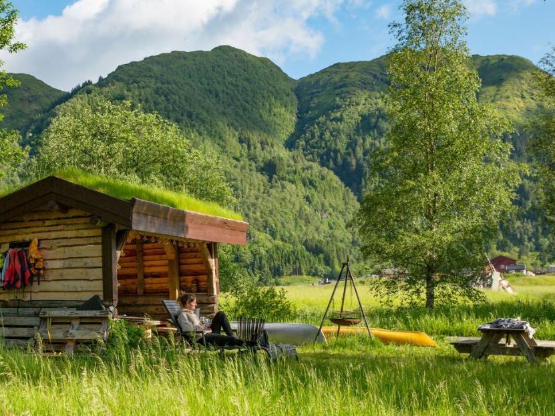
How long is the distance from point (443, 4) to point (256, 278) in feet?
52.8

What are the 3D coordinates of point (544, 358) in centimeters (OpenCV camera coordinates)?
(476, 270, 1058)

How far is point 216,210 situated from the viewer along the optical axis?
48.2 feet

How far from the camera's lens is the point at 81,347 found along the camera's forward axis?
10.9 meters

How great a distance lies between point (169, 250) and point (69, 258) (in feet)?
12.1

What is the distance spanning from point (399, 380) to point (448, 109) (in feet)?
52.6

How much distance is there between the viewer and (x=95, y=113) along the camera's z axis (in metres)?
35.3

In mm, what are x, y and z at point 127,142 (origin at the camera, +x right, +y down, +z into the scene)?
(-8630, -3764, 32857)

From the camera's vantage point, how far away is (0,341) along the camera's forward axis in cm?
978

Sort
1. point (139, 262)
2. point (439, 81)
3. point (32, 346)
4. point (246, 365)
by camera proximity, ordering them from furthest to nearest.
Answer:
1. point (439, 81)
2. point (139, 262)
3. point (32, 346)
4. point (246, 365)

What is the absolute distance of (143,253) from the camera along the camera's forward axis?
54.1 ft

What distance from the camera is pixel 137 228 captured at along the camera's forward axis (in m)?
10.8

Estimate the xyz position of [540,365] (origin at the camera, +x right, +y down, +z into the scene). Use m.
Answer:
(4.47, 2.70, 10.08)

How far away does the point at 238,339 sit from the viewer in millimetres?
9935

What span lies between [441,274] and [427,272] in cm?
48

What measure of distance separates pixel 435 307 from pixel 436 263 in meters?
1.56

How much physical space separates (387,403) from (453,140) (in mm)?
17091

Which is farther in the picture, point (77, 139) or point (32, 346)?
point (77, 139)

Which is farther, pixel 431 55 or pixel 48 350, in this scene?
pixel 431 55

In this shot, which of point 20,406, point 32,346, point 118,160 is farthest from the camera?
point 118,160

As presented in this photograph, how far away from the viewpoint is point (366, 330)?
15.5 m

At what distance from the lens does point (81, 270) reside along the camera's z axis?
1161cm

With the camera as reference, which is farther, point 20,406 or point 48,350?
point 48,350
